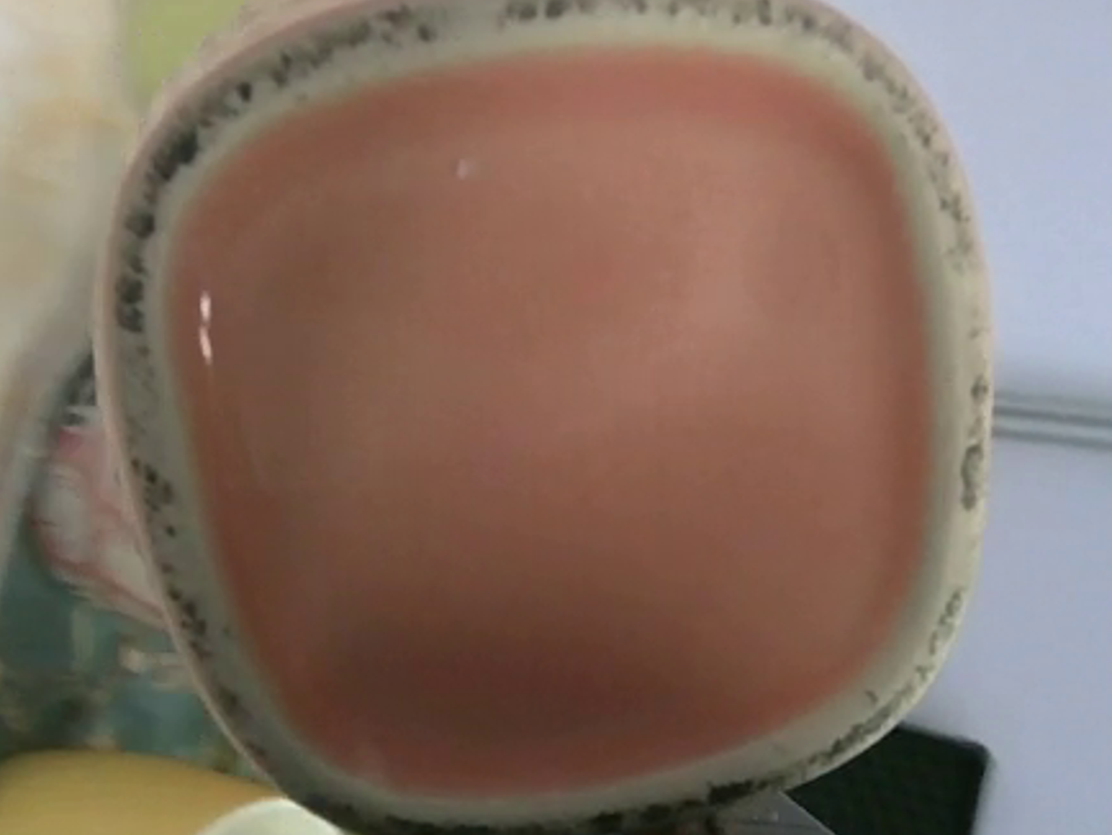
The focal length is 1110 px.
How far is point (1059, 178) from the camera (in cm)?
73.6
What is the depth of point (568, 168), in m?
0.070
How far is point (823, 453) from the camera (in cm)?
8.0
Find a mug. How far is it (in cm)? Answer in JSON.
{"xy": [543, 337], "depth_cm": 7.3}
